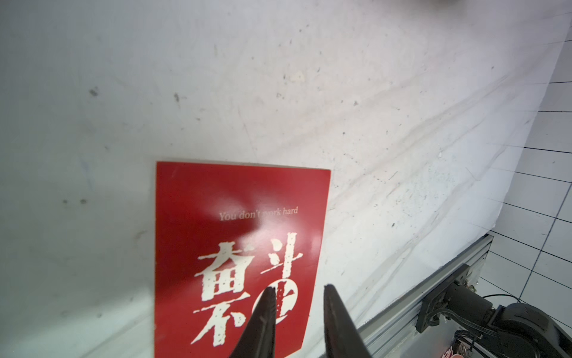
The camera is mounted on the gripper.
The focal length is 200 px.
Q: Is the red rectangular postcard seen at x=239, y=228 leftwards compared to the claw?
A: Yes
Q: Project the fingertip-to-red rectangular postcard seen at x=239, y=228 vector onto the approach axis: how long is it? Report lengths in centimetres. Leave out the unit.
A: 2.4
